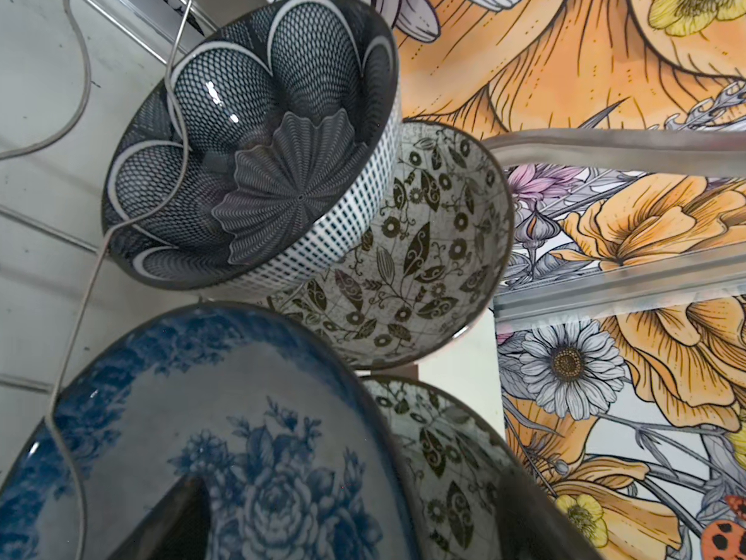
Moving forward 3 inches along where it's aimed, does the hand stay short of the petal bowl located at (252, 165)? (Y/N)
Y.
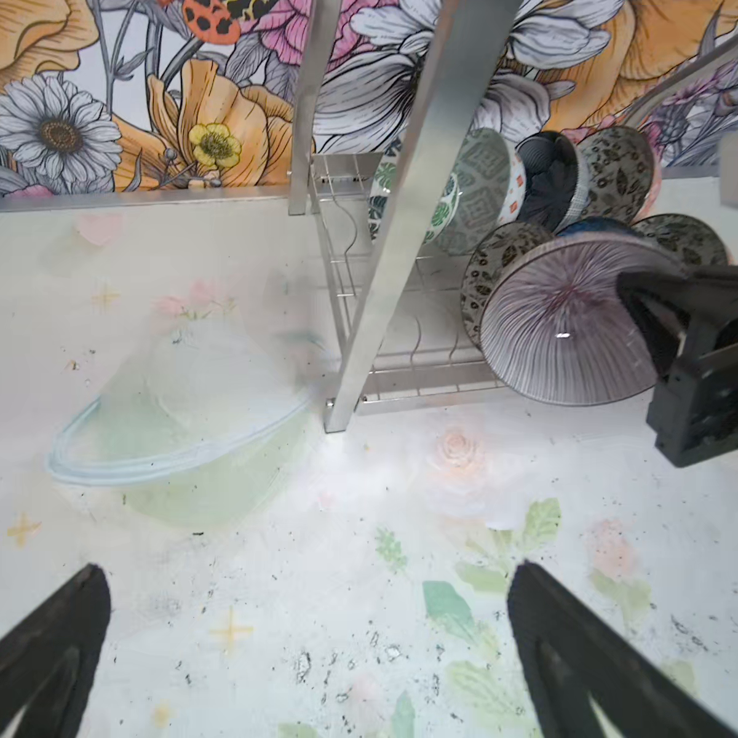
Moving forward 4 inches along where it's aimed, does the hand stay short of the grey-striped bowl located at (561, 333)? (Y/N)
Y.
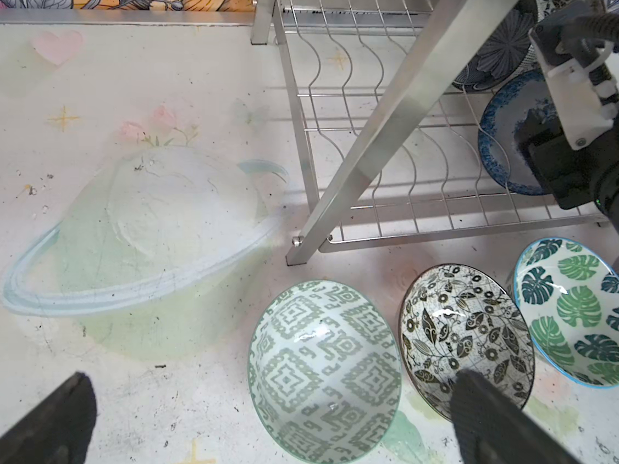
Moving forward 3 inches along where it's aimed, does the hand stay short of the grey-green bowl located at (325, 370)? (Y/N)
Y.
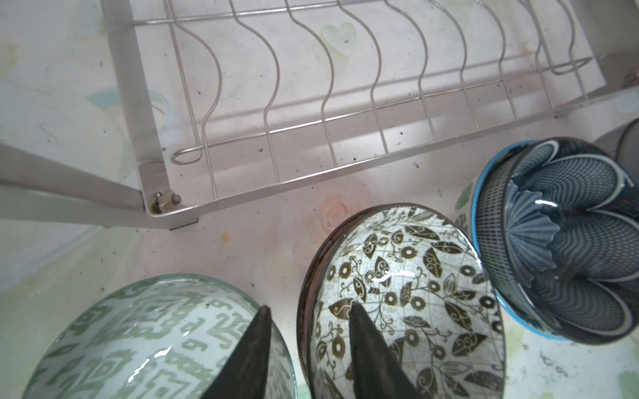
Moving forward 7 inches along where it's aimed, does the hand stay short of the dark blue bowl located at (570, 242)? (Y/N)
N.
